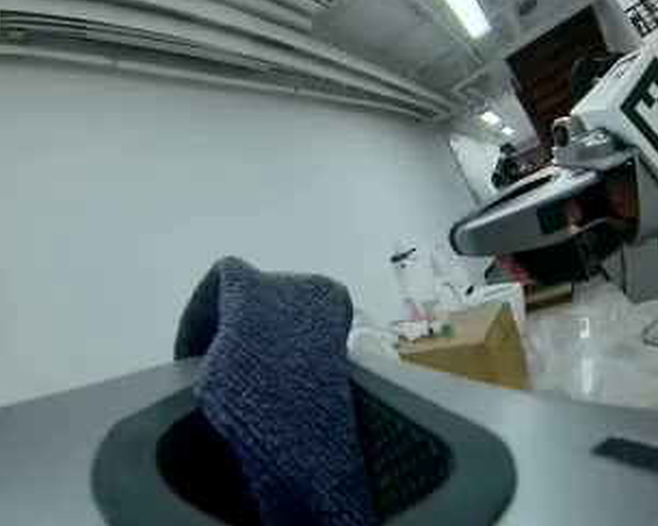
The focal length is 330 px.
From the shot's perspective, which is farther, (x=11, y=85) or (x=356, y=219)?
(x=356, y=219)

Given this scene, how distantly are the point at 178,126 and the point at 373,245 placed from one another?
5.344 ft

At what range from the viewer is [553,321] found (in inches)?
111.59

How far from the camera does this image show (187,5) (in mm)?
1088

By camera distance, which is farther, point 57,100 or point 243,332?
point 57,100

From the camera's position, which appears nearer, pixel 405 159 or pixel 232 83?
pixel 232 83

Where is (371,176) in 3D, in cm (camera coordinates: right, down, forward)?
(38.4, -75.9, 282.3)

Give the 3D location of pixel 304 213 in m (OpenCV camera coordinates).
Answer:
(-0.157, -0.315, 2.063)

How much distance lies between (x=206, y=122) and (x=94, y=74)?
2.192 ft

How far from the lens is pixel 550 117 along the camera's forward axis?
3.856m

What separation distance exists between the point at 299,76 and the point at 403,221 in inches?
62.77

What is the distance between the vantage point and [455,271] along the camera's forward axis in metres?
3.283

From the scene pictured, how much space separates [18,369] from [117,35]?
1.546m

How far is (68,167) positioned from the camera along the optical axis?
1.067m

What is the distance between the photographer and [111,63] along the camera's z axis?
118.3 cm

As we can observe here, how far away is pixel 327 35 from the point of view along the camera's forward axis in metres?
2.260

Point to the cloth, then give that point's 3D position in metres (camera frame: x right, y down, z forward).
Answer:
(291, 410), at (-0.007, 0.031, 0.068)

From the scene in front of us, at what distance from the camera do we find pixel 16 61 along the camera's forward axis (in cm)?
89.3
